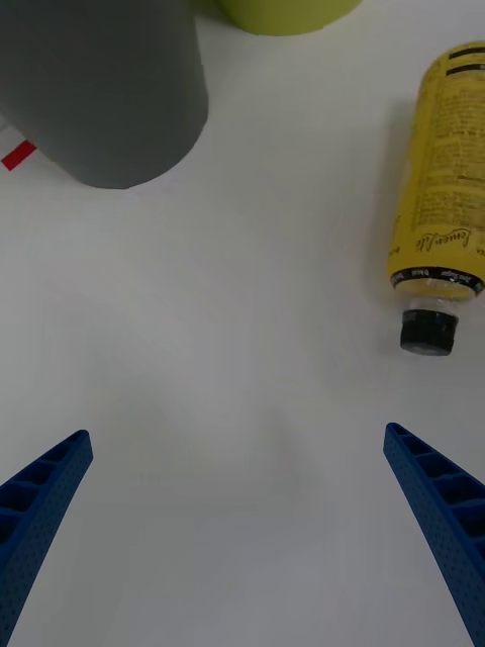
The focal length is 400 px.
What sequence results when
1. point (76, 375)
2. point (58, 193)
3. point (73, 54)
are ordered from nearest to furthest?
point (73, 54) < point (76, 375) < point (58, 193)

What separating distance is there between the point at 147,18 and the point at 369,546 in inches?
13.62

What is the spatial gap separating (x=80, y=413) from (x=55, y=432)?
0.079 feet

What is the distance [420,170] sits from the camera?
250mm

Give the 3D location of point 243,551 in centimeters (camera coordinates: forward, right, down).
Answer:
(25.7, 0.1, 14.7)

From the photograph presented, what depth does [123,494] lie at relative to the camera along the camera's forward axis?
0.922ft

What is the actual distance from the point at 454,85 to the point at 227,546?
33.3 centimetres

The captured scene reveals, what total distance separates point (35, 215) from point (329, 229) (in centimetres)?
26.6

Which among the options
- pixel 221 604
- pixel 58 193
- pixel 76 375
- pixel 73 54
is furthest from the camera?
pixel 58 193

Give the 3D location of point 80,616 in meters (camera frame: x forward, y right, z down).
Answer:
(0.266, -0.109, 0.196)

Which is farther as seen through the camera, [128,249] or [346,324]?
[128,249]

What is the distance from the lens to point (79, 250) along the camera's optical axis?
13.58 inches

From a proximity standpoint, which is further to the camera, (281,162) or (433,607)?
(281,162)

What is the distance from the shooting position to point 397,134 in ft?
1.037

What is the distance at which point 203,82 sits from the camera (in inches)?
13.23

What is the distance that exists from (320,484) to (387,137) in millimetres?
270

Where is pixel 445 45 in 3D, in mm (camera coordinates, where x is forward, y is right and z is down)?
(330, 171, -235)

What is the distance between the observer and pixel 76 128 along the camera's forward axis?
0.899 feet

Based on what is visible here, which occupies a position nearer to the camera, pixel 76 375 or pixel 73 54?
pixel 73 54

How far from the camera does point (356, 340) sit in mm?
278

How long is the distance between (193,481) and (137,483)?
41 millimetres

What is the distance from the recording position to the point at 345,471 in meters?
0.258

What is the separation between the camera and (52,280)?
13.47 inches
